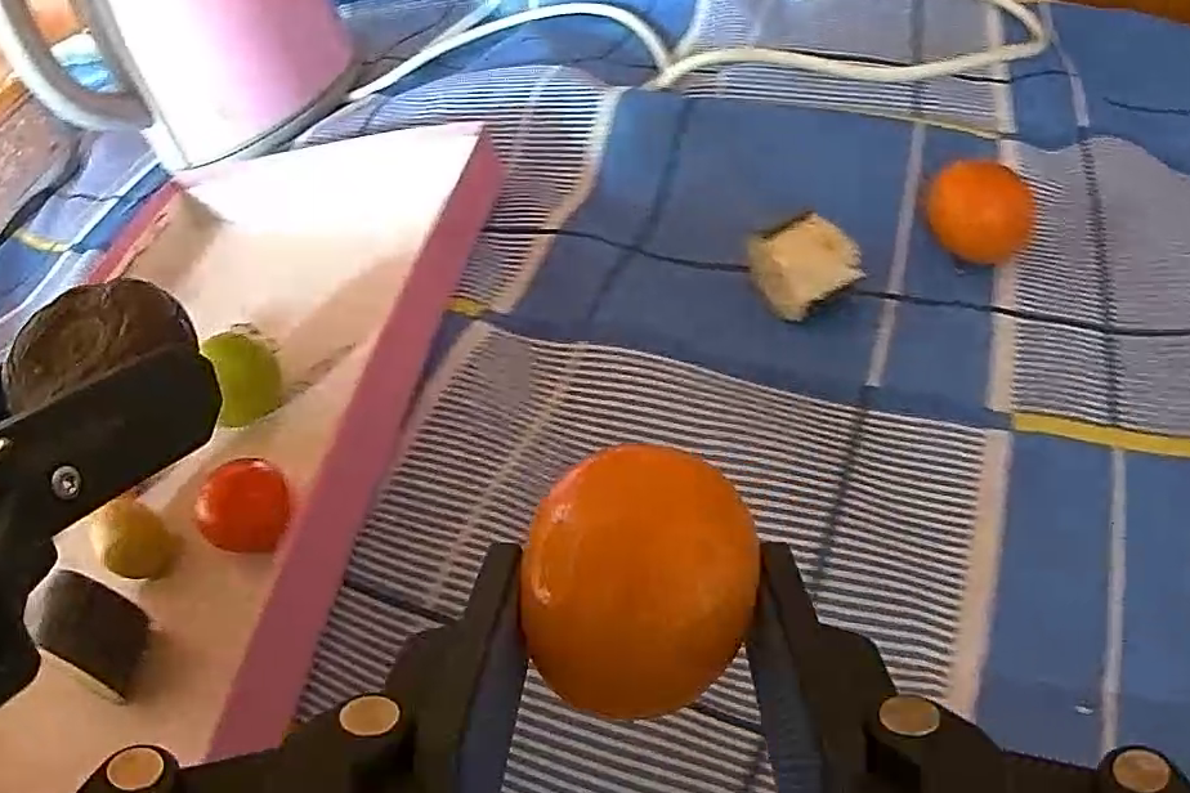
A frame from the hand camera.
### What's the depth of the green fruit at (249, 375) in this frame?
roughly 9.7 inches

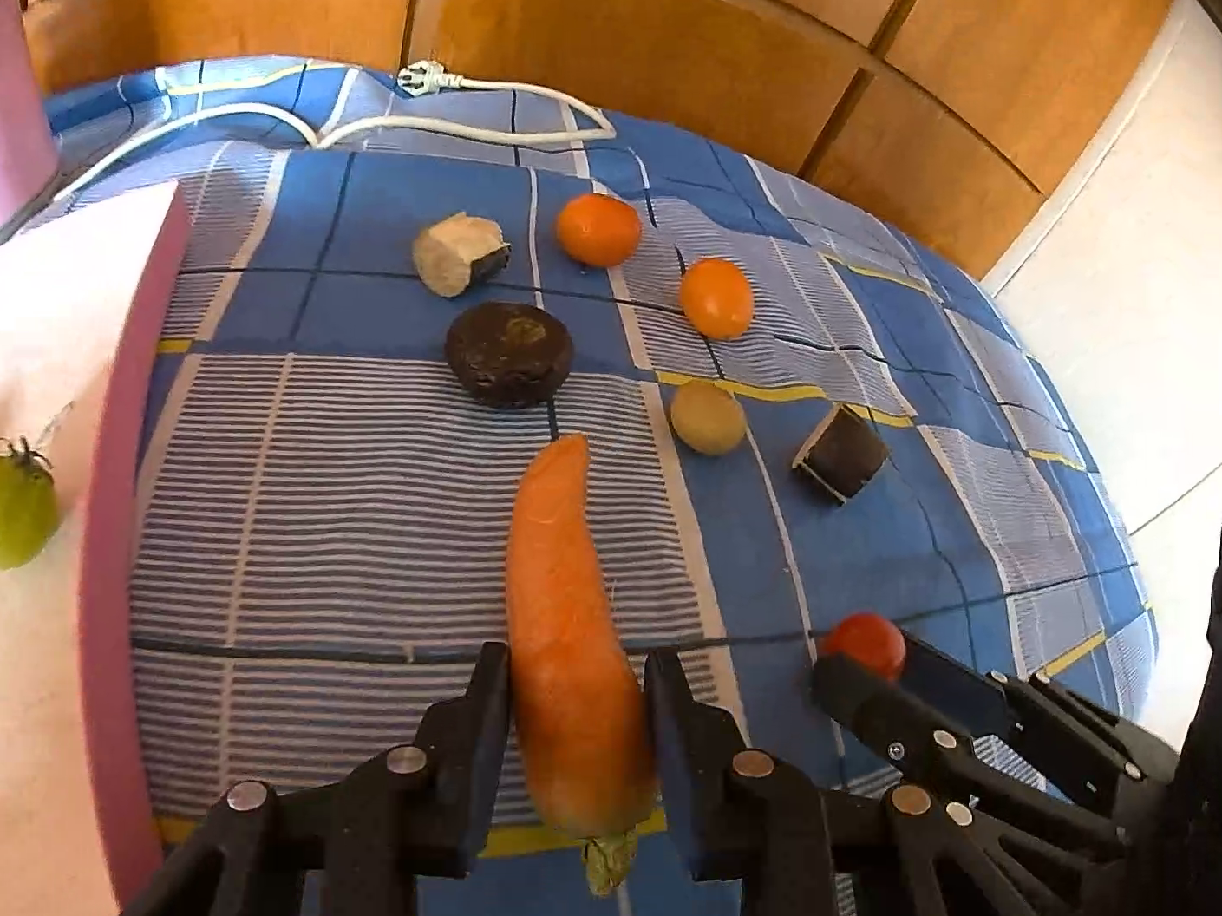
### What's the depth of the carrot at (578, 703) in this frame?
roughly 4.0 inches

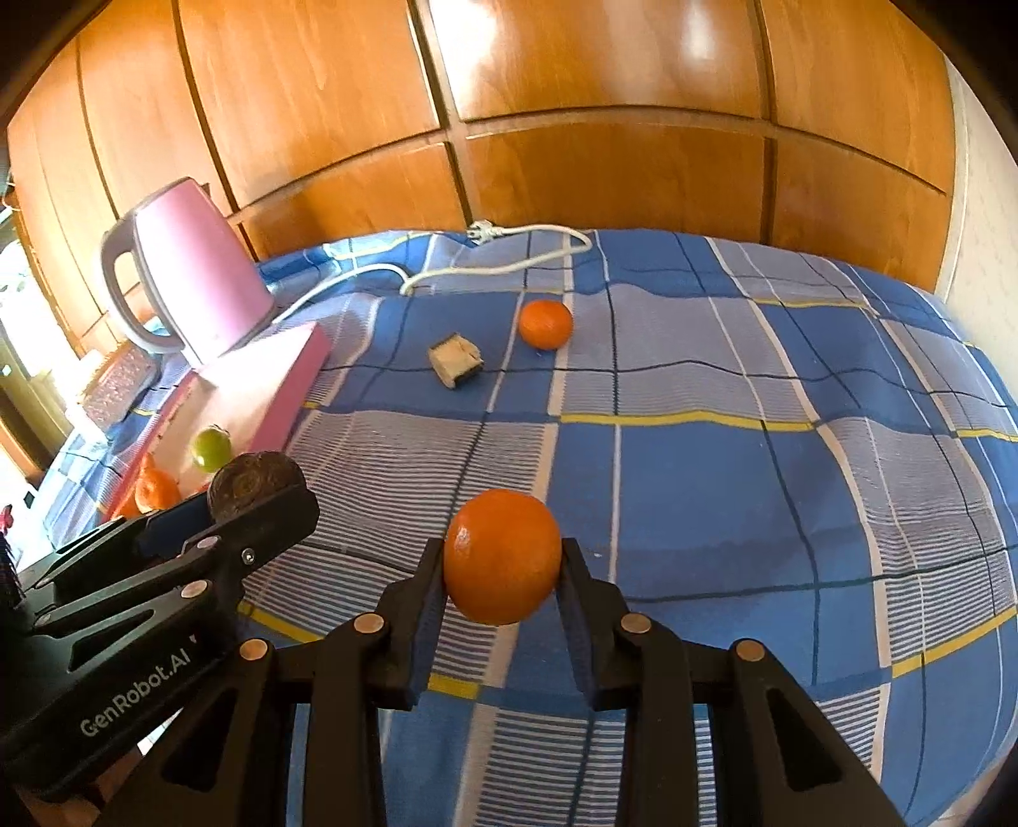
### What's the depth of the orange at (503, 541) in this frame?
roughly 3.9 inches

